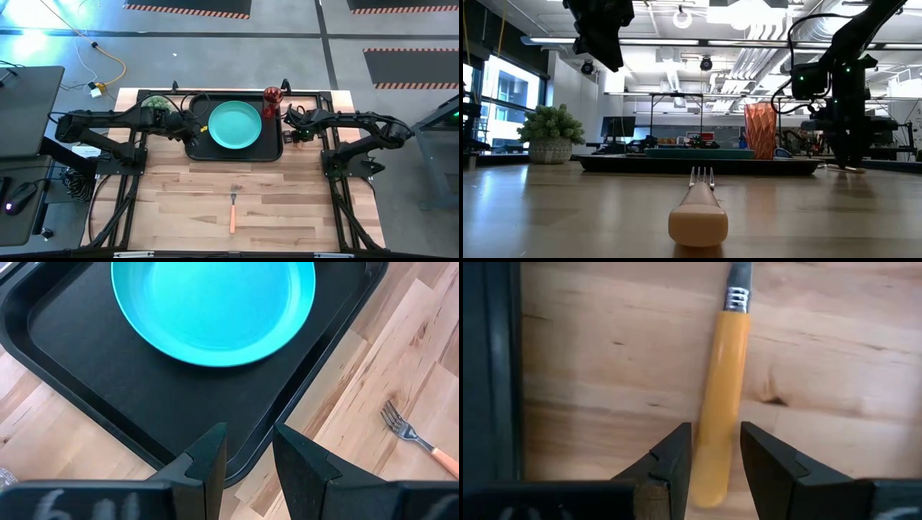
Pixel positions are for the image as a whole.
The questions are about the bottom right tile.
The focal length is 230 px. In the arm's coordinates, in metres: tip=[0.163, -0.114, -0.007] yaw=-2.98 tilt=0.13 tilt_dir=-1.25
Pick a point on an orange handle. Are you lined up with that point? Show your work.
Orange handle: at (722, 384)
Spot straight below the gripper: (719, 428)
Gap right in the picture ≈ 0.001 m
Gap up in the picture ≈ 0.021 m
Picture right, in the arm's axes = (cos(yaw), sin(yaw)) = (cos(-2.98), sin(-2.98)) = (-0.987, -0.161)
Picture up, in the arm's axes = (-sin(yaw), cos(yaw)) = (0.161, -0.987)
Move = gap right * picture right + gap up * picture up = 0.001 * (-0.987, -0.161) + 0.021 * (0.161, -0.987) = (0.002, -0.021) m
New position = tip + move = (0.163, -0.114) + (0.002, -0.021) = (0.165, -0.135) m
Length of the move = sqrt(0.002^2 + (-0.021)^2) = 0.021 m
Lined up (within 0.02 m)? 0.021 >= 0.02, so no
